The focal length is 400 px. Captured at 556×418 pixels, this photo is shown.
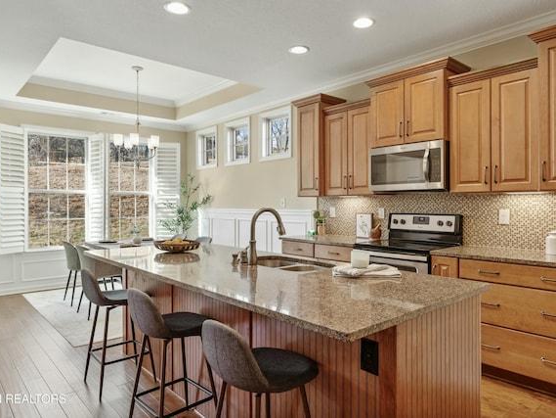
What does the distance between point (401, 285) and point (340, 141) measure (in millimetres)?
2705

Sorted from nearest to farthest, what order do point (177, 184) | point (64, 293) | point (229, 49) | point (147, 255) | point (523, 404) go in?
point (523, 404) → point (147, 255) → point (229, 49) → point (64, 293) → point (177, 184)

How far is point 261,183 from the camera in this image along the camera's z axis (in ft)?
19.3

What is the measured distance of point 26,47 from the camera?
370 centimetres

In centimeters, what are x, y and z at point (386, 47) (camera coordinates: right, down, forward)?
(100, -148, 366)

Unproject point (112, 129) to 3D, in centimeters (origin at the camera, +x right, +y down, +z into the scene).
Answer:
(-274, -131, 676)

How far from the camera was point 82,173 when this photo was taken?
6.57 meters

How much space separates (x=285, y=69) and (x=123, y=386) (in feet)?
10.8

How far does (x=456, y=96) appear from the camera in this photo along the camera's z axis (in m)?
3.31

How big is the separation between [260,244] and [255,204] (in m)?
0.63

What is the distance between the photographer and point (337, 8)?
2.94 m

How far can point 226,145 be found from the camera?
6635 millimetres

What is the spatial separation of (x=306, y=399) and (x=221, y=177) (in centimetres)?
539

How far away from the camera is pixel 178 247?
3.21 meters

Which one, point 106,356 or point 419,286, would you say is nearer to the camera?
point 419,286

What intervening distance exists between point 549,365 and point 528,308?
1.21 ft

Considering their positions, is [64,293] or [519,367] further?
[64,293]

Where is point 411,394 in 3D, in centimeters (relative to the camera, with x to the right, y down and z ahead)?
(50, 69, 148)

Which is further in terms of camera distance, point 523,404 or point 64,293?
point 64,293

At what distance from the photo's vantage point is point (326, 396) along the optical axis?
1686mm

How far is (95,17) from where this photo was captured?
3.10m

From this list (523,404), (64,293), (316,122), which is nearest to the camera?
(523,404)

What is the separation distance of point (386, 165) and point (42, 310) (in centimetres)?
435
